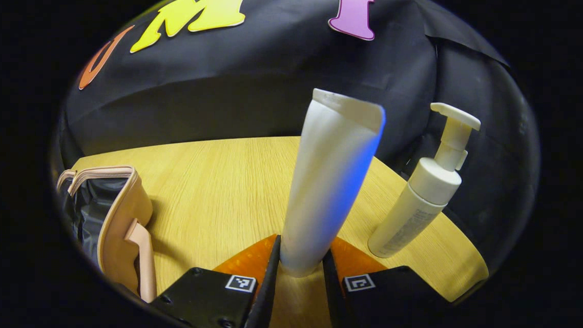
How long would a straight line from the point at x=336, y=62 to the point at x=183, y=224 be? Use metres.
0.475 metres
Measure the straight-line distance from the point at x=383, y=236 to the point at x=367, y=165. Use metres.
0.120 metres
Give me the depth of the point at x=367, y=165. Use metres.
0.061 metres
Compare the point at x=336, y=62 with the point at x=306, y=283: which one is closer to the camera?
the point at x=306, y=283
